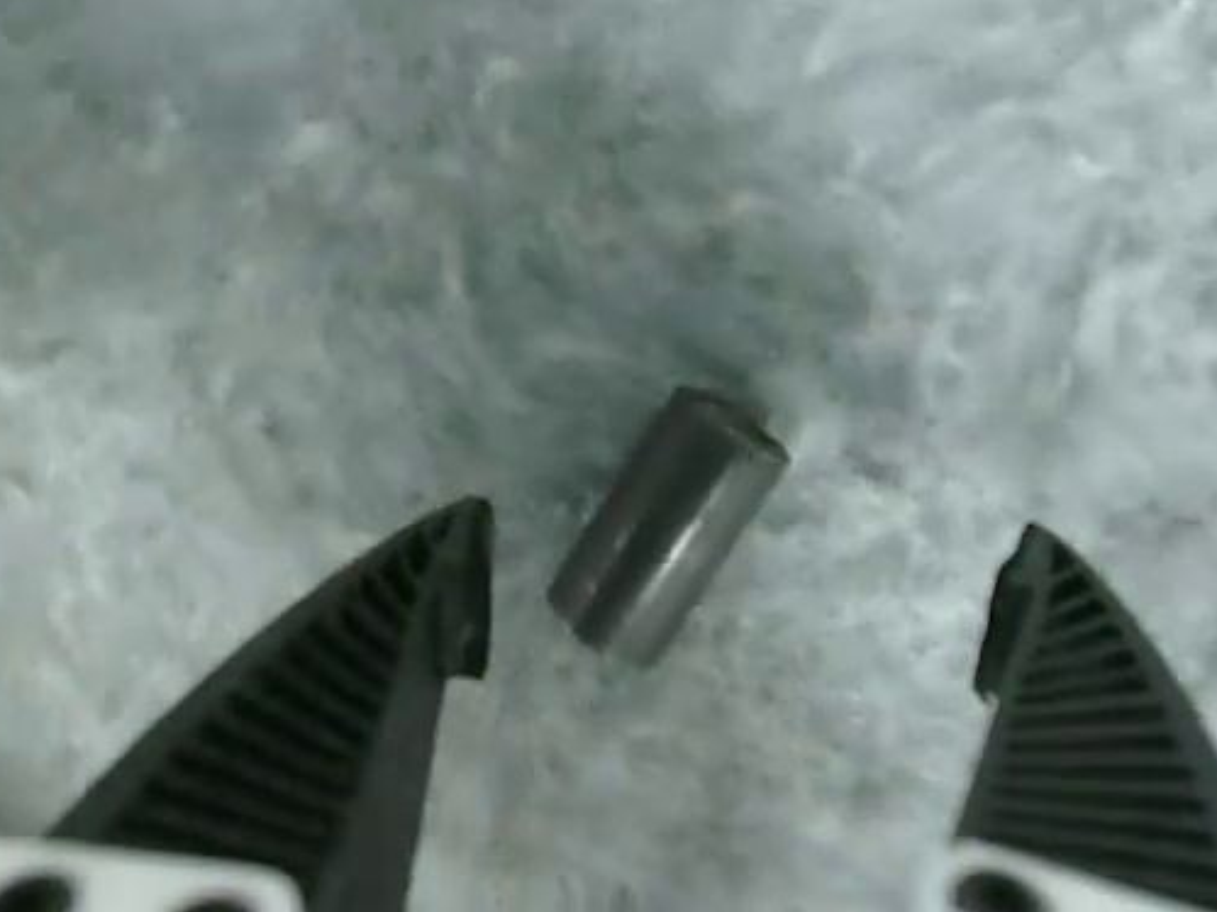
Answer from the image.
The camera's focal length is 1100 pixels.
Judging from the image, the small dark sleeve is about 1.5 inches long.
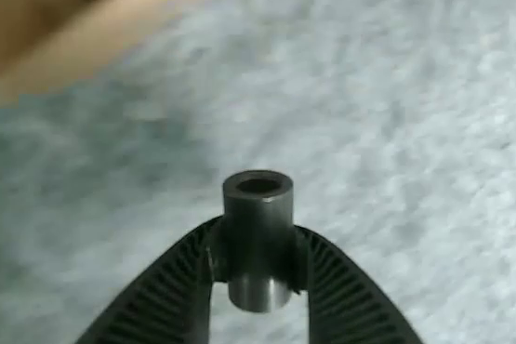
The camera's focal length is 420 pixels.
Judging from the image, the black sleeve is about 1.6 inches long.
